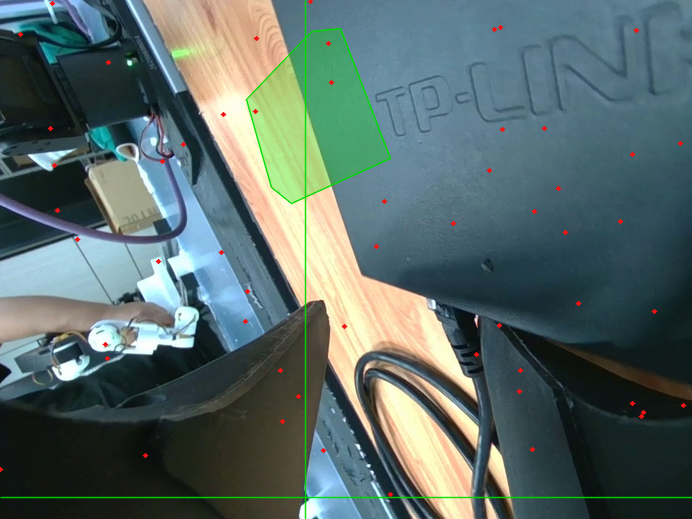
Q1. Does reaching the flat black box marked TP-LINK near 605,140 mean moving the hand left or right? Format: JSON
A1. {"estimate": "right"}

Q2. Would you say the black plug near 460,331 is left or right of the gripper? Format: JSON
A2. {"estimate": "right"}

